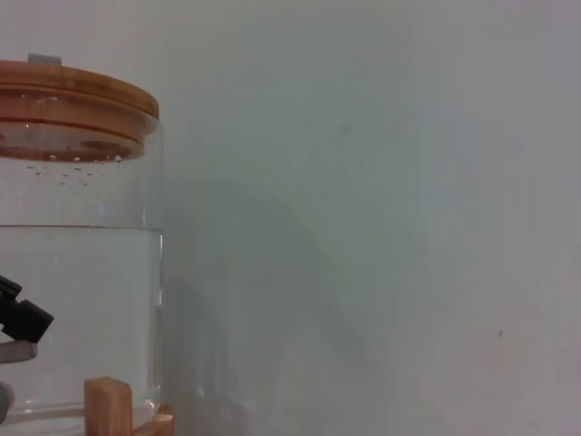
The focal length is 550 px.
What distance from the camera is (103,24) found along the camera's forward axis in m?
0.555

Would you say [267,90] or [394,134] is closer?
[394,134]

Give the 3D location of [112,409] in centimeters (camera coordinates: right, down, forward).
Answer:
(-10.0, 10.2, 29.9)

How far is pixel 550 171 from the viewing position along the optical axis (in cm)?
35.6

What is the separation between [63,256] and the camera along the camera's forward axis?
0.323 meters

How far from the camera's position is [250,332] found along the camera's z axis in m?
0.458

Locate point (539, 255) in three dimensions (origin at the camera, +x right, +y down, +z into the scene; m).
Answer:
(0.157, 0.022, 0.357)

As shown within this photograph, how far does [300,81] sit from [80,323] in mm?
247

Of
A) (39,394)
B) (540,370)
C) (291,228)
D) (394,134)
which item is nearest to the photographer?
(39,394)

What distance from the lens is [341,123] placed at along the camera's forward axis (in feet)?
1.394

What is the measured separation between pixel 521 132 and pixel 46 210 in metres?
0.301

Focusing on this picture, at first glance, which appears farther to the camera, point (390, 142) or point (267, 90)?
point (267, 90)

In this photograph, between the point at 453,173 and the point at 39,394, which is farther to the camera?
the point at 453,173

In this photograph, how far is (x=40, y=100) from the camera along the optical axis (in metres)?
0.307

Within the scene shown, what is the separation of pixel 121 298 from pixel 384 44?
0.260 m

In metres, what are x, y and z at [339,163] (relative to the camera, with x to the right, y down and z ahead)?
(0.033, -0.044, 0.424)

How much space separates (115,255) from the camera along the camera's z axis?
342 mm

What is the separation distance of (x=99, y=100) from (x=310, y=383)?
25.7 cm

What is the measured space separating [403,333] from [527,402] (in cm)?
8.9

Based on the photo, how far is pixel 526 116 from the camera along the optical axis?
36.5 centimetres

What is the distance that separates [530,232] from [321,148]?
16.4 centimetres

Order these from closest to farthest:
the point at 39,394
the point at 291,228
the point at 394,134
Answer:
the point at 39,394 < the point at 394,134 < the point at 291,228

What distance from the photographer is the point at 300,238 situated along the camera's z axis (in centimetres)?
43.7
